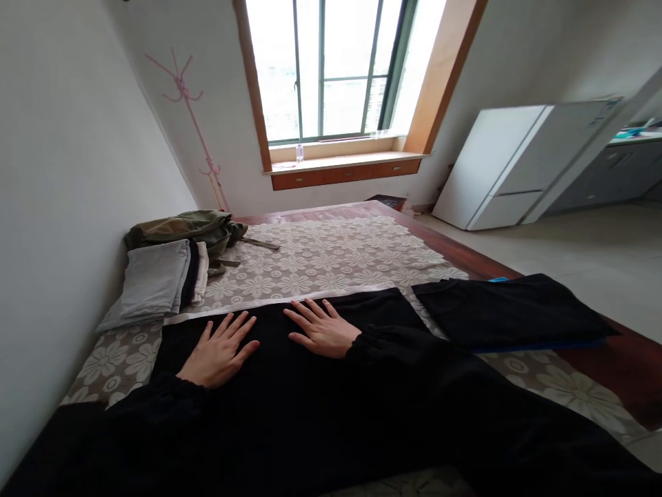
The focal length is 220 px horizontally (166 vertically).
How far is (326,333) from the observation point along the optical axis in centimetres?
40.2

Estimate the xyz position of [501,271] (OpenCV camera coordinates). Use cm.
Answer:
(43.8, 8.0, 68.9)

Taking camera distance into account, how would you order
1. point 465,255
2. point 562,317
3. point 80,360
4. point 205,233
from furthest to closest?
point 465,255 → point 205,233 → point 562,317 → point 80,360

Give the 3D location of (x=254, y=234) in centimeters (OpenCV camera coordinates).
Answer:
(-29.9, -7.4, 79.3)

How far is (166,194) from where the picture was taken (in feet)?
3.91

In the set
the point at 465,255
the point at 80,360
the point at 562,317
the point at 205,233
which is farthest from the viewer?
the point at 465,255

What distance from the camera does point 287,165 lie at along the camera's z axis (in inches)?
77.84

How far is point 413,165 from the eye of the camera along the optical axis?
2.35m

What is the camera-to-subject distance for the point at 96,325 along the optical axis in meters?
0.38

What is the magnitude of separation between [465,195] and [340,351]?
252.4 centimetres

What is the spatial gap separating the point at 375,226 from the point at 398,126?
7.496 ft

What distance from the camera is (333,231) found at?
83.1cm

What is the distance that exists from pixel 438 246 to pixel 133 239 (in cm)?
97.1

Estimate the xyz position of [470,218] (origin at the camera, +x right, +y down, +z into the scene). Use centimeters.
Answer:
(129.8, -39.2, 242.8)

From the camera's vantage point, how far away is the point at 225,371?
1.060ft

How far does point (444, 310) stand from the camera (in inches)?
19.51

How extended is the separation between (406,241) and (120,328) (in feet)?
2.85

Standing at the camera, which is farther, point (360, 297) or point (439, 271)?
point (439, 271)

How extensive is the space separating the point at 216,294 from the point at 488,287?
62.7cm

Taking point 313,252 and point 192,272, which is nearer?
point 192,272

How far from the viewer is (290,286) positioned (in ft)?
1.82

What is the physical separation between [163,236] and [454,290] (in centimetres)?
79.6
